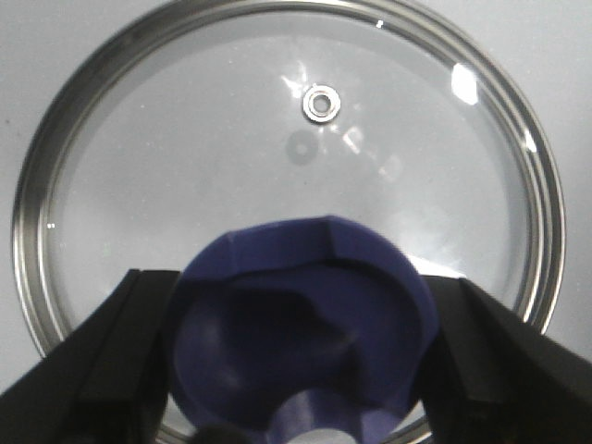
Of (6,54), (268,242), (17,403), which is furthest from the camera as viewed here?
(6,54)

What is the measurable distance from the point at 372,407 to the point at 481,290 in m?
0.03

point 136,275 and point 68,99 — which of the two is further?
point 68,99

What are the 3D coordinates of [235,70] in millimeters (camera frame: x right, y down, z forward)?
(-19, -42, 144)

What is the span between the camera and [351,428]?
3.54 inches

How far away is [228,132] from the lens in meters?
0.15

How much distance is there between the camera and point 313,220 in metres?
0.09

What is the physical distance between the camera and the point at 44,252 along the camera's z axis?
153 millimetres

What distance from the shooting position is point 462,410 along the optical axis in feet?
0.26

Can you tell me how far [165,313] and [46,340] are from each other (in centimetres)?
8.8

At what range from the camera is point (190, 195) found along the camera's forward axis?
0.15 m

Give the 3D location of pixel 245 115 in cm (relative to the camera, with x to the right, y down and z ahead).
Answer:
(-1.7, -2.8, 14.8)

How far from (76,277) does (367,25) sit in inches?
5.07

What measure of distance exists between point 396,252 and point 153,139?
0.10 metres

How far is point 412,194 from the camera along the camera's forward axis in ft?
0.52

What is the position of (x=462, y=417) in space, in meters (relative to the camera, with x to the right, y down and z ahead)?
(0.029, 0.038, 0.080)

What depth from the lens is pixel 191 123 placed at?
0.15 m

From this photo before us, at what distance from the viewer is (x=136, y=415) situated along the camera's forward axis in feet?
0.25

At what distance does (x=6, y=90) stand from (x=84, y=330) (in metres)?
0.10

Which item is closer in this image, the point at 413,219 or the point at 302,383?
the point at 302,383

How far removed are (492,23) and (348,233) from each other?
0.10 metres

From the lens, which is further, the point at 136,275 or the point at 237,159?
the point at 237,159

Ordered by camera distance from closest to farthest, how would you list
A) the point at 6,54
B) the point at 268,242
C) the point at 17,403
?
the point at 17,403 < the point at 268,242 < the point at 6,54
